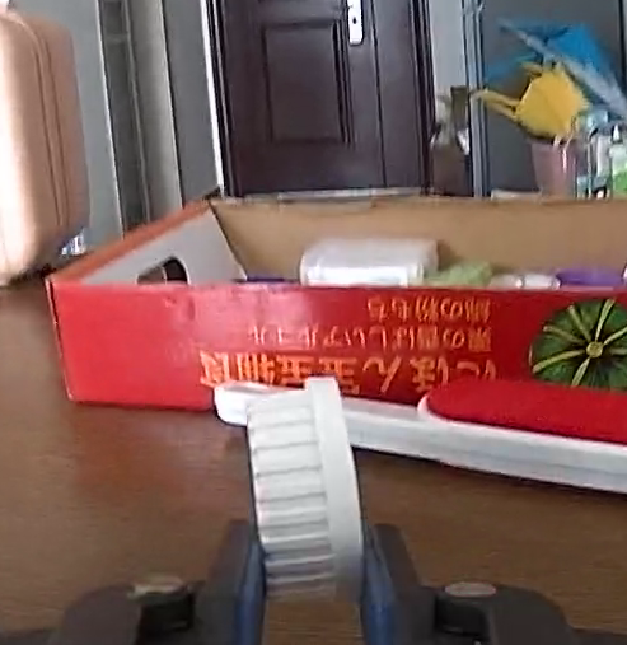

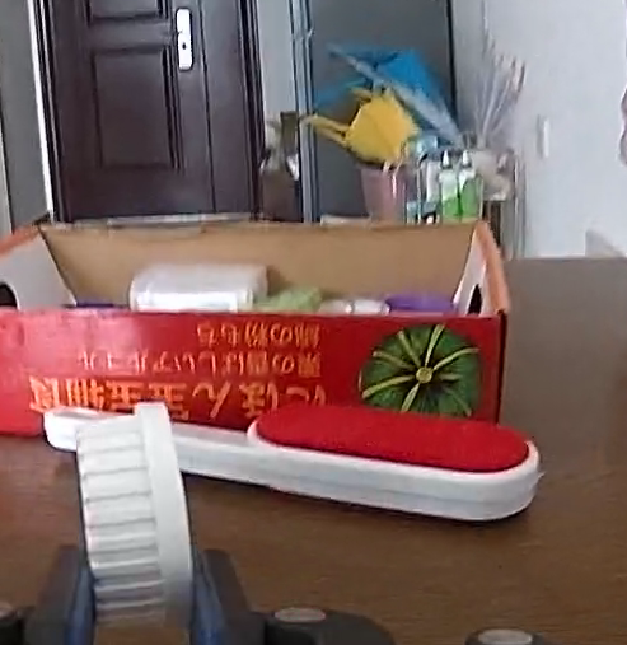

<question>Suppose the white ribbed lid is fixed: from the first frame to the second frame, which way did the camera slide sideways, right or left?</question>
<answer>right</answer>
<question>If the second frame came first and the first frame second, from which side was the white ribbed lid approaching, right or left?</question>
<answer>left</answer>
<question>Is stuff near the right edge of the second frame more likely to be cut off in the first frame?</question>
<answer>yes</answer>
